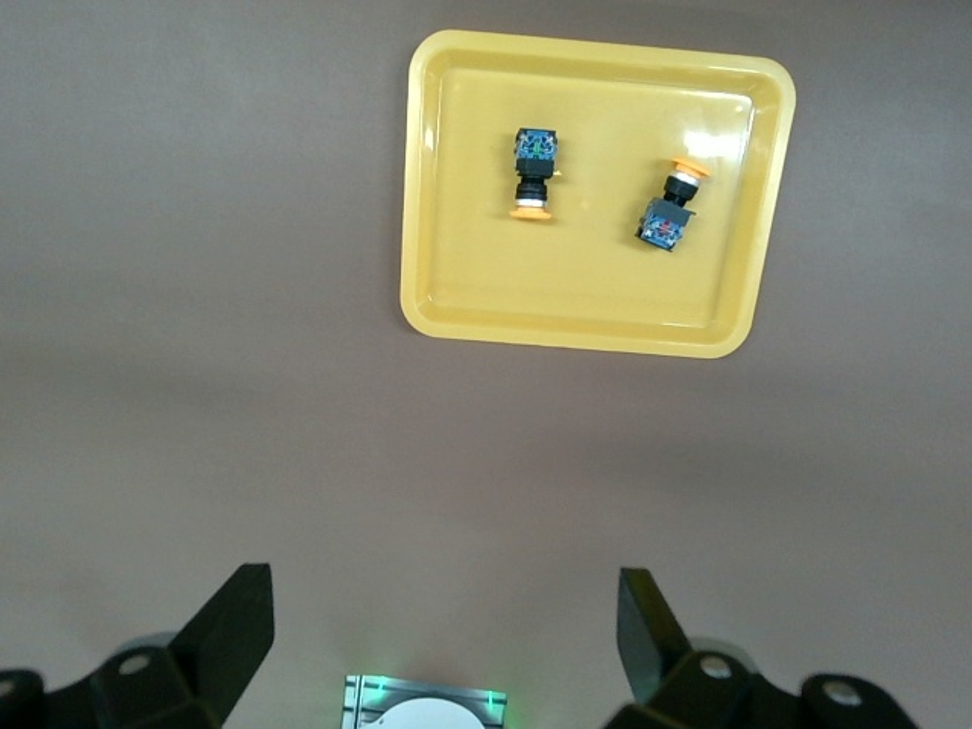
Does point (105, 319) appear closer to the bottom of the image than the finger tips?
no
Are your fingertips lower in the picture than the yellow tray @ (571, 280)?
yes
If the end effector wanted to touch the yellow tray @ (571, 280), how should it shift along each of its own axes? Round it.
right by 9 cm, up by 10 cm, forward by 42 cm
